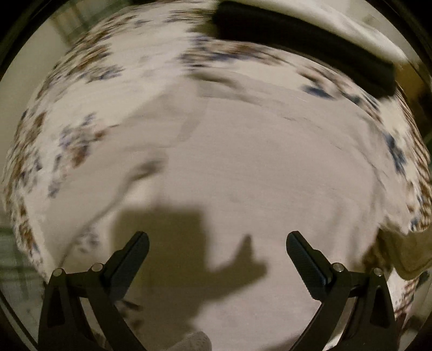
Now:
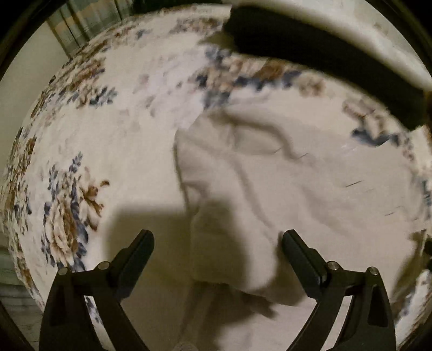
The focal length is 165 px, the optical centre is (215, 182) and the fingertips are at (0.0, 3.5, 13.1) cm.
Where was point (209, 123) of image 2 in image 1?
[191, 82]
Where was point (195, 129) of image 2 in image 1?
[180, 86]
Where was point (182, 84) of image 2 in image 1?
[174, 61]
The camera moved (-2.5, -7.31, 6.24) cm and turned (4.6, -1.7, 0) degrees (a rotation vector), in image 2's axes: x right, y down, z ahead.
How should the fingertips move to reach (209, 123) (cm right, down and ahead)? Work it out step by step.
In image 1: (191, 82)
Lens distortion: too large to triangulate
Depth by eye ≈ 16.5 cm
Right of the camera ≈ -0.7 cm
Down from the camera ≈ -6.2 cm
Offset = (right, down, depth) − fingertips = (-0.7, -6.2, 16.5) − (0.0, 3.5, 13.1) = (-0.7, -9.7, 3.4) cm
Between the fingers? no
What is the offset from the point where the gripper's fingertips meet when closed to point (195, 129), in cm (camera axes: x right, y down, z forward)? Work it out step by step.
In image 1: (180, 86)
Lens distortion: too large to triangulate
Depth by eye ≈ 16.4 cm
Right of the camera ≈ -2.2 cm
Down from the camera ≈ -5.5 cm
Offset = (right, down, depth) − fingertips = (-2.2, -5.5, 16.4) − (0.0, 3.5, 13.1) = (-2.2, -9.0, 3.3) cm
Between the fingers? no
